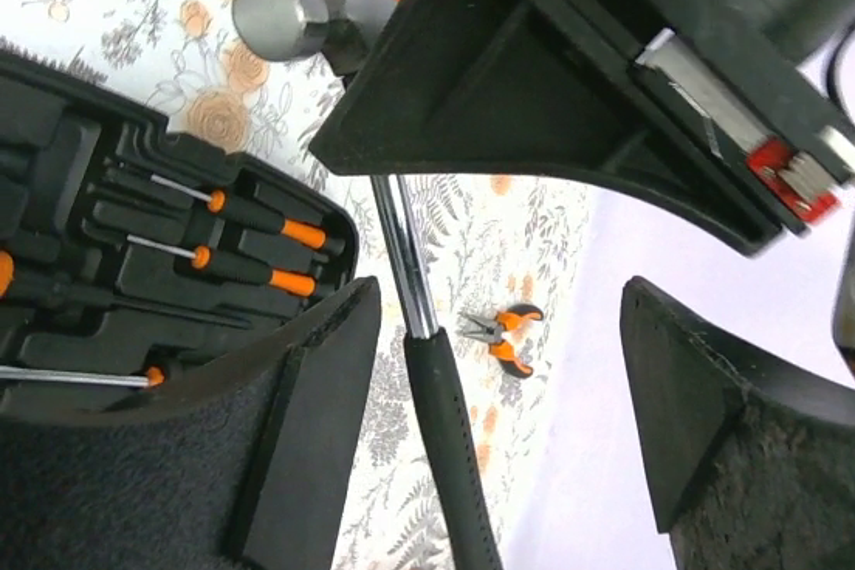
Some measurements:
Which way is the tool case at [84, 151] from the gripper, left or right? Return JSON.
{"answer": "left"}
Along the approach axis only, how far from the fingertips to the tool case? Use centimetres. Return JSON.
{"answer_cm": 11.1}
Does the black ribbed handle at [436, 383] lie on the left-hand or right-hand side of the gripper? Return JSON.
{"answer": "left"}
